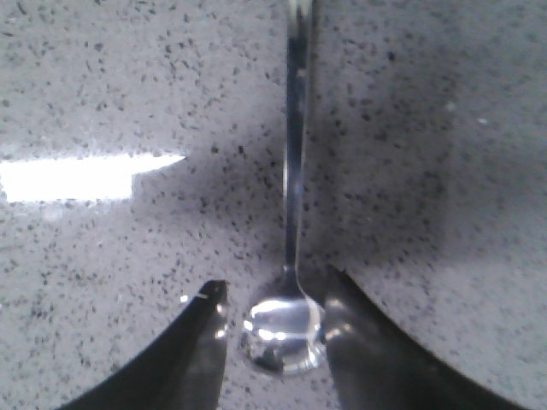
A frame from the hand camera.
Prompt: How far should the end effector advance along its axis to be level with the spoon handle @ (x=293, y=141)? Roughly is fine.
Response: 0.04 m

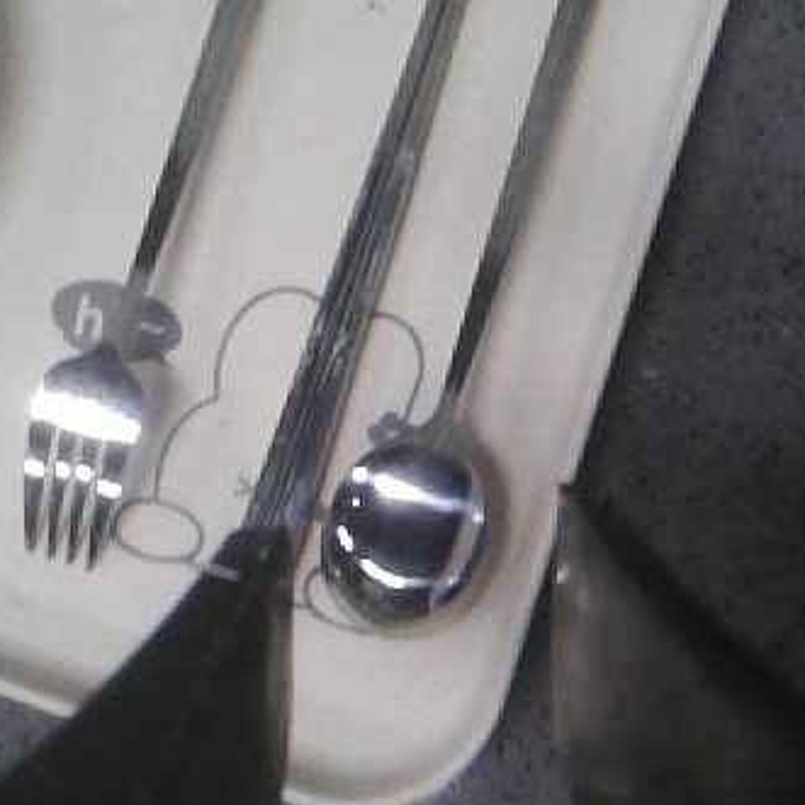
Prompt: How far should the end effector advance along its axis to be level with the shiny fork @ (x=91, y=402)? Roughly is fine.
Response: 0.15 m

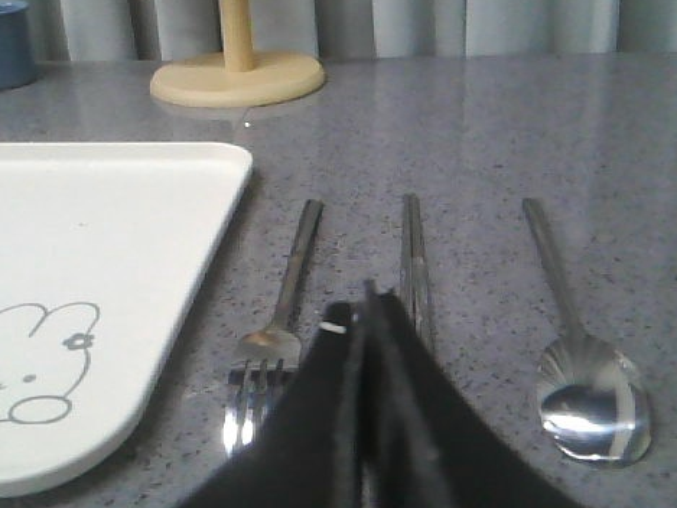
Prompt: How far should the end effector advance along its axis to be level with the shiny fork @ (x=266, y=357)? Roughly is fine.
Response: 0.12 m

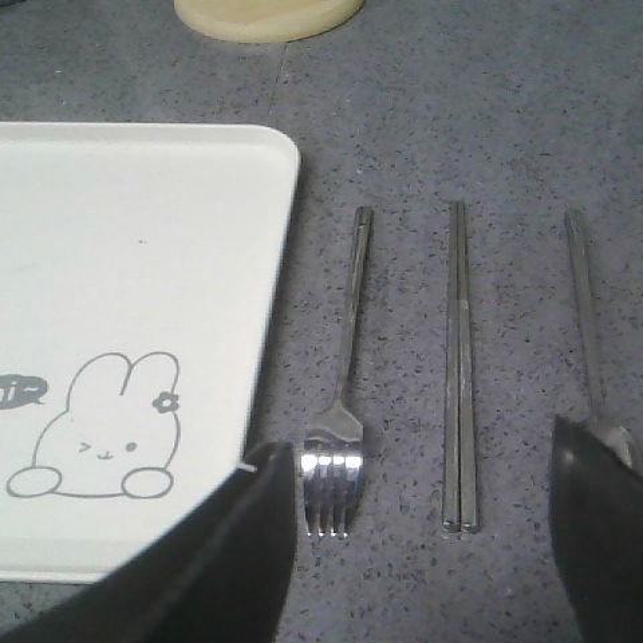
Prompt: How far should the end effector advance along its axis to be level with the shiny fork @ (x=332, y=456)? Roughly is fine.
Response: 0.14 m

